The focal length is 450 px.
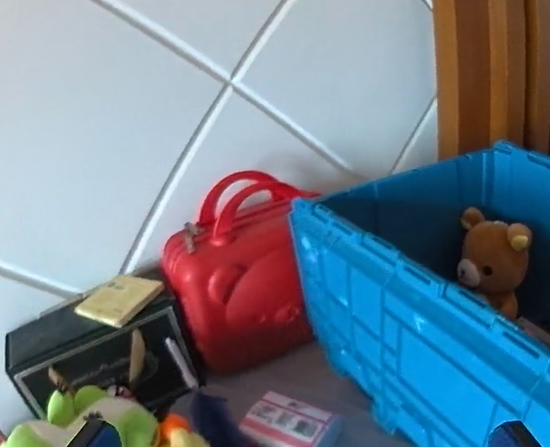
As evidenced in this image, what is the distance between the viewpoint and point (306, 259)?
55.3cm

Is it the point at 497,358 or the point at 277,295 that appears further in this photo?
the point at 277,295

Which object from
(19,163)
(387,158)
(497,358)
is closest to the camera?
(497,358)

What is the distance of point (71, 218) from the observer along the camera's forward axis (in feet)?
2.13

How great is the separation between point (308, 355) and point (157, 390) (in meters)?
0.26

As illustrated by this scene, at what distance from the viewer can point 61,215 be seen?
638 mm

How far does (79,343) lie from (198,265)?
206 mm

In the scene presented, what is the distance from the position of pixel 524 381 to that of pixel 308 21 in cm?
68.9

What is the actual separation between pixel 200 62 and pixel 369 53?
1.144 feet

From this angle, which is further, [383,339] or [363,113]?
[363,113]

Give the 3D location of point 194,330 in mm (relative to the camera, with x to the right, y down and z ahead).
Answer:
(-123, 159, 655)

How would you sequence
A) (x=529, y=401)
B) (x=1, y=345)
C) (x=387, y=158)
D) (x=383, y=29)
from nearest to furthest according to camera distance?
1. (x=529, y=401)
2. (x=1, y=345)
3. (x=383, y=29)
4. (x=387, y=158)

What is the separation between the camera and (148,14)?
613 mm

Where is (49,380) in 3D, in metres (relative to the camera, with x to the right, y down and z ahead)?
(-0.330, 0.213, 0.557)

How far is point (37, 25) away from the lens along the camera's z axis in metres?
0.53

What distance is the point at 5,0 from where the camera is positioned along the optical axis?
495mm

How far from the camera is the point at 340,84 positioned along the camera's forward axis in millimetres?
826

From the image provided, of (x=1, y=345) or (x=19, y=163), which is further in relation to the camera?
(x=1, y=345)

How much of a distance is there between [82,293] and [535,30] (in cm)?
109.2

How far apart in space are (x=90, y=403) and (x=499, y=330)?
0.48 metres

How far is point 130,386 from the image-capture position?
0.62 metres

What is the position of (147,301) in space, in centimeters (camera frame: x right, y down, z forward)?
(-18.5, 10.9, 62.3)

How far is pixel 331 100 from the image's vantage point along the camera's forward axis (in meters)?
0.83
